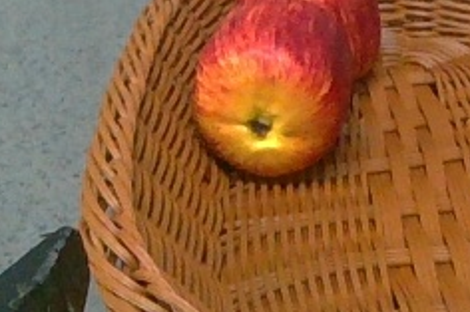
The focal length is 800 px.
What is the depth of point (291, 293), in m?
0.278
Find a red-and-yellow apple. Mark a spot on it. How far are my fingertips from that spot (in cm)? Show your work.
Where the fingertips would meet: pixel (405, 240), depth: about 10.2 cm
Red-and-yellow apple: pixel (277, 66), depth: about 30.4 cm
Ahead = object depth - fingertip depth = 30.4 - 10.2 = 20.2 cm
Right of the fingertips: about -3.1 cm
Down from the fingertips: about -2.4 cm
Straight-line distance = sqrt(ahead^2 + right^2 + down^2) = sqrt(20.2^2 + (-3.1)^2 + (-2.4)^2) = 20.6 cm
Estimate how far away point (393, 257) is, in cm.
29.7
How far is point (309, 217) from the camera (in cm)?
31.7
